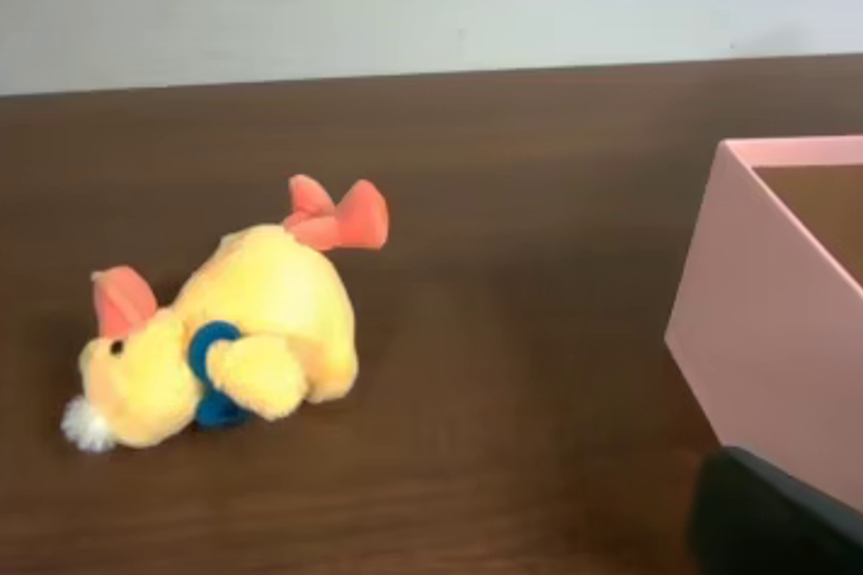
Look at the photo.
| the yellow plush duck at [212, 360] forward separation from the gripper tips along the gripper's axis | 17.2 centimetres |
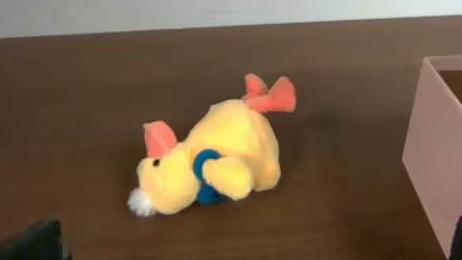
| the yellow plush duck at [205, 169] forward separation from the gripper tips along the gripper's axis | 17.2 centimetres |
